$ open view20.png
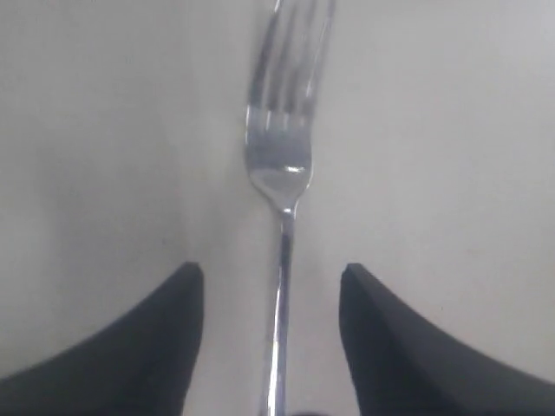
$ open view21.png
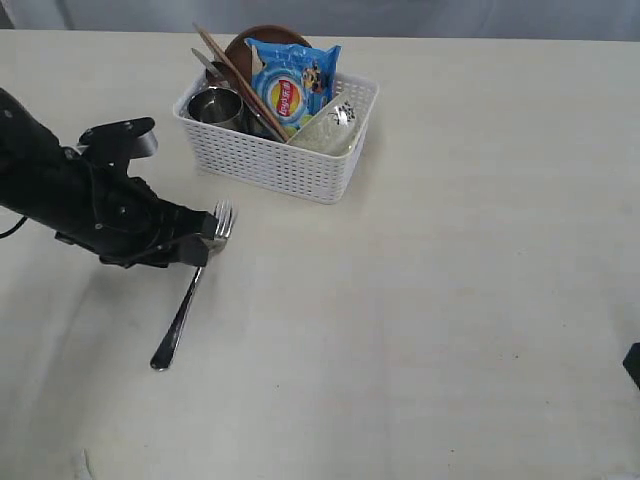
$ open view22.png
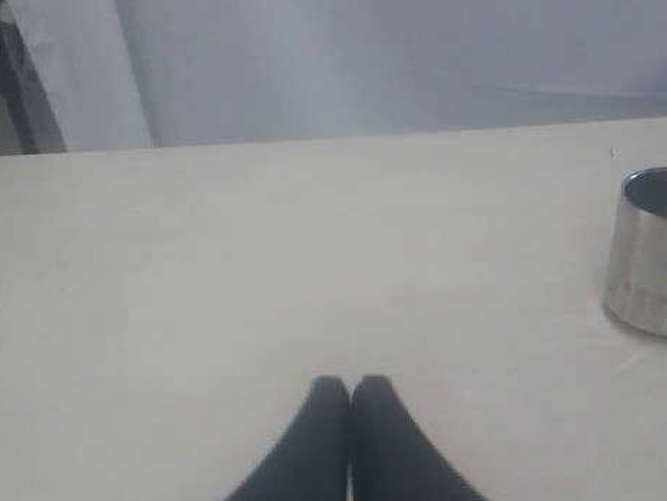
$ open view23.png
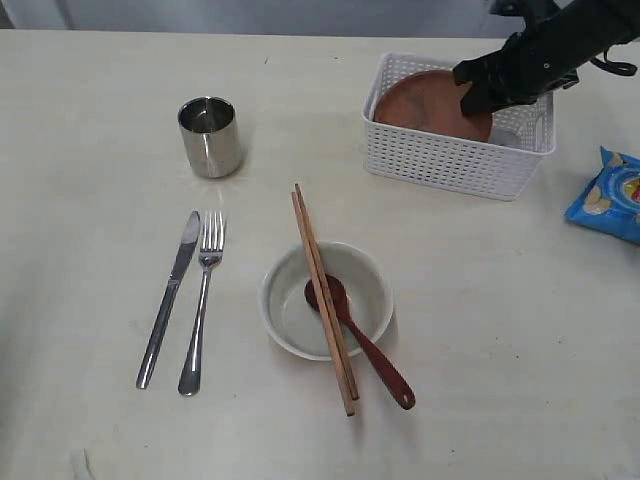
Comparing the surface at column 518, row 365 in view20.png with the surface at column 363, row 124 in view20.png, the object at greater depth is the surface at column 518, row 365 in view20.png.
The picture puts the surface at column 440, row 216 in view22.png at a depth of 54.7cm.
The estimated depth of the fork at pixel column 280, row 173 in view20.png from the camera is 16.9cm.
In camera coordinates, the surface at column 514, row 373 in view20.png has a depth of 6.5cm.
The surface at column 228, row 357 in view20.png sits 16.3cm from the camera.
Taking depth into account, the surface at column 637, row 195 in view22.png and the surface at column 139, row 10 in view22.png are 60.4cm apart.
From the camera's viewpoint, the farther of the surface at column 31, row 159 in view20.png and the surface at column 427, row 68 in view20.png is the surface at column 427, row 68 in view20.png.
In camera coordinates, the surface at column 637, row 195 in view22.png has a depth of 41.1cm.
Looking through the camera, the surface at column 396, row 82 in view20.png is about 18.6cm away.
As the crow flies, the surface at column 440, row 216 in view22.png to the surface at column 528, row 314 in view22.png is 13.6cm.
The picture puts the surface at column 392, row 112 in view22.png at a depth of 86.5cm.
